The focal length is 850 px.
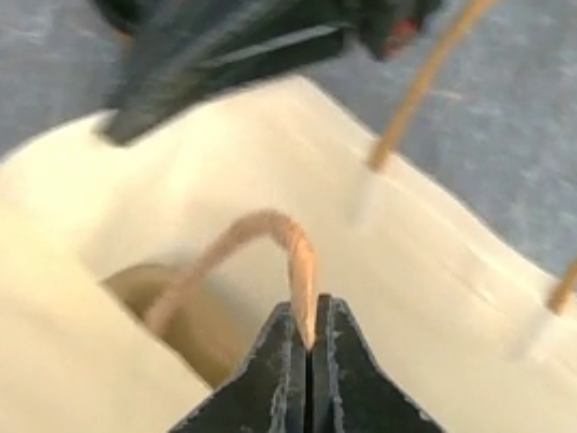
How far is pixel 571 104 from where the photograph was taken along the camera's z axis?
55.2 cm

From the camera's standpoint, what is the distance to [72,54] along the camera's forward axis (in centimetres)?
54.7

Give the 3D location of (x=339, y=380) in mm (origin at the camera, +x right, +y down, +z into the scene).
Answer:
(6, 20, 106)

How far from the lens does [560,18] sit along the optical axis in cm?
57.1

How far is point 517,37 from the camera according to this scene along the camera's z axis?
1.853 feet

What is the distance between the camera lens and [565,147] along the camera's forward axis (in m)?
0.54

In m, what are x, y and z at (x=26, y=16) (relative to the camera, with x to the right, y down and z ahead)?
(-0.170, -0.130, 0.554)

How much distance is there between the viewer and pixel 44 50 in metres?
0.55

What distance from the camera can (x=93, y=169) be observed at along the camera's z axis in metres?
0.26

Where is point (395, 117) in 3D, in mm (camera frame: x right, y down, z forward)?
(68, -63, 537)

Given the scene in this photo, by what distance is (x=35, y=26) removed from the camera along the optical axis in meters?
0.55

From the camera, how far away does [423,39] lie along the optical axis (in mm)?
560
